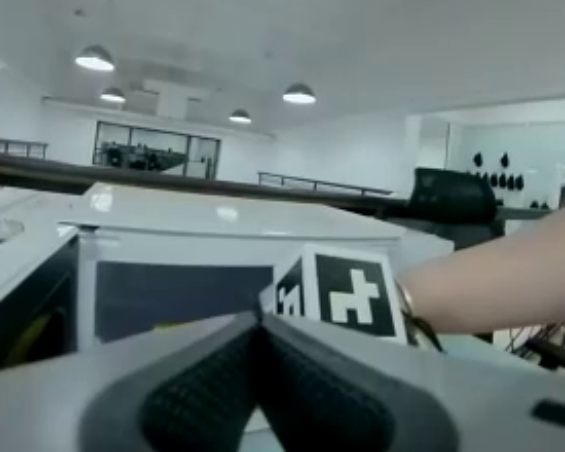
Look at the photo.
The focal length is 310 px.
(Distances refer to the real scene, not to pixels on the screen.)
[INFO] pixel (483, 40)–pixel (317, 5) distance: 2.08 meters
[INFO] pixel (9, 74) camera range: 3.39 meters
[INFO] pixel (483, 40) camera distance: 2.77 meters
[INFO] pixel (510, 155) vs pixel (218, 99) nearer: Pixel (510, 155)
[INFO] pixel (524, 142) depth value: 3.95 meters
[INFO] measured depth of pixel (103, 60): 2.94 meters
